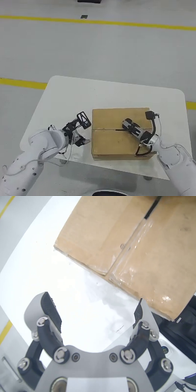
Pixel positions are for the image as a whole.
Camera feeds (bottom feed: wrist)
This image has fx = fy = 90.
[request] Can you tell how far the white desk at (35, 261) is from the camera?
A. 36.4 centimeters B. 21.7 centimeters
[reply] A
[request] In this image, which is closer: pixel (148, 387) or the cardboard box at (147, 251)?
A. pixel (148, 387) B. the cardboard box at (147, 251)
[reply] A
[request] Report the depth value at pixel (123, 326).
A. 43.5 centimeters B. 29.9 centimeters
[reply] B
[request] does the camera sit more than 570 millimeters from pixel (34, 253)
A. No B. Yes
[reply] A
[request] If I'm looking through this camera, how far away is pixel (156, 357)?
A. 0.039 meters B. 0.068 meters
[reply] B
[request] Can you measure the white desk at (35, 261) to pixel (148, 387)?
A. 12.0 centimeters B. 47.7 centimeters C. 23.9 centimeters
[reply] B
